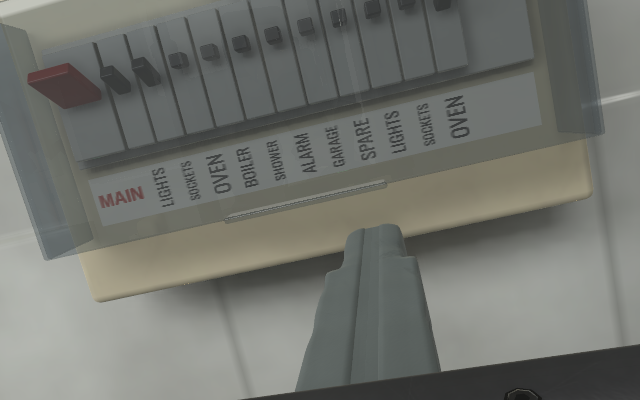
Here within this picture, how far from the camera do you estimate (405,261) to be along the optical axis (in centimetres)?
13.9

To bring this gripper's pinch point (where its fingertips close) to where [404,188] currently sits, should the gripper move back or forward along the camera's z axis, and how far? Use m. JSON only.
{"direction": "forward", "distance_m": 0.084}

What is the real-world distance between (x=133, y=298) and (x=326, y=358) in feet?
1.034

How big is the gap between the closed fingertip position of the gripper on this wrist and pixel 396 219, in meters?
0.091

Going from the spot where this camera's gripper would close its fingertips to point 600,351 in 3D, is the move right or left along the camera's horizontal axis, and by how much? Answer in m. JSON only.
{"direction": "right", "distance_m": 0.017}

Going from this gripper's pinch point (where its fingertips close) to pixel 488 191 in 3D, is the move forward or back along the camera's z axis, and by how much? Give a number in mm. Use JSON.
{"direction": "forward", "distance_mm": 82}

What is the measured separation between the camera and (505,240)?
1.127 feet

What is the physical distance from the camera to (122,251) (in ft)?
0.936

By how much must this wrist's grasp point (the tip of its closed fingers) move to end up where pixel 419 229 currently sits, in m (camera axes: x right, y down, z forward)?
(0.036, -0.004, 0.089)

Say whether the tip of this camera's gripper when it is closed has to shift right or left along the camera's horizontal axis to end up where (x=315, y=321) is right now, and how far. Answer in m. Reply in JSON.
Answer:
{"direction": "left", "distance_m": 0.025}

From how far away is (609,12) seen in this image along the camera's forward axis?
1.023 ft

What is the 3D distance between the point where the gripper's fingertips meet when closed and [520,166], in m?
0.128

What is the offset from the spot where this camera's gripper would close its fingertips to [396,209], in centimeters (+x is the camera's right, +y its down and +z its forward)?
(2.2, -1.6, 8.7)

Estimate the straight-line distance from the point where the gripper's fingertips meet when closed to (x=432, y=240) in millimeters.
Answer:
176

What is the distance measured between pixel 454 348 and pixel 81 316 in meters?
0.308

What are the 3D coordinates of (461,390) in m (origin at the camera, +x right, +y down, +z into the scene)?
(0.021, 0.028, 0.065)

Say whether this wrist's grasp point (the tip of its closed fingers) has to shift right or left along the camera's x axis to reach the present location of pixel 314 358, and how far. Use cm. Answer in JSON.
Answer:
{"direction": "left", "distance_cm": 2.5}

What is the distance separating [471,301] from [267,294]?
16.1 cm

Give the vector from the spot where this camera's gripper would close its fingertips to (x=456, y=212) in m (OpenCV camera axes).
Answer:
(0.057, -0.014, 0.085)

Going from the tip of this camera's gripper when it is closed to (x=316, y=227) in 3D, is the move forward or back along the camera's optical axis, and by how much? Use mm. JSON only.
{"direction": "forward", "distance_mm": 92}
